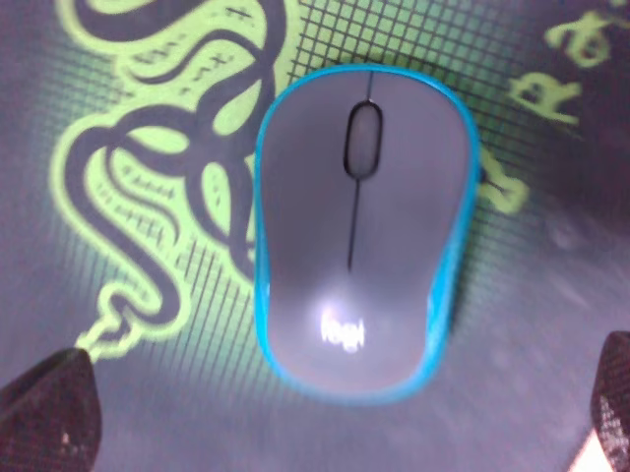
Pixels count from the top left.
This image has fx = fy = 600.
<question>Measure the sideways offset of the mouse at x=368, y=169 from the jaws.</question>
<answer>right 9 mm</answer>
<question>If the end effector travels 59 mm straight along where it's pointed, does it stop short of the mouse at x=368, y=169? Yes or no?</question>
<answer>no</answer>
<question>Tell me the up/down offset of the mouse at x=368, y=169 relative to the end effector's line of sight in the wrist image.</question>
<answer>up 34 mm</answer>
